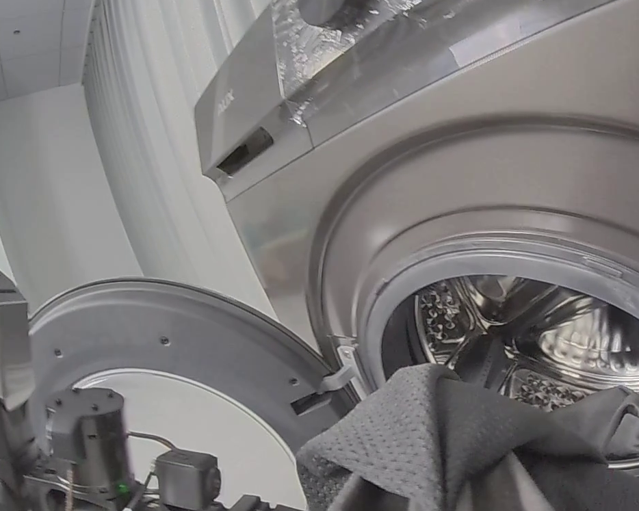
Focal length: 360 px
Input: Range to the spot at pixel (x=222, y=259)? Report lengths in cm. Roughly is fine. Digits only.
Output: 185
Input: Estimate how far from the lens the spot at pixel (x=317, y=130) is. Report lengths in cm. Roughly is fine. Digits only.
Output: 24
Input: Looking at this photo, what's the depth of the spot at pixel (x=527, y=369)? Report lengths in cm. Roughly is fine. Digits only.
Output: 54
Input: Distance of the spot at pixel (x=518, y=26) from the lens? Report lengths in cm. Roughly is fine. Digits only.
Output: 11
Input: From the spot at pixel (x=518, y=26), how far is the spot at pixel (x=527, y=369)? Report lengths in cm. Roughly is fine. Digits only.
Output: 59
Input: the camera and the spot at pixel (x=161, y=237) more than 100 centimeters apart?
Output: Yes
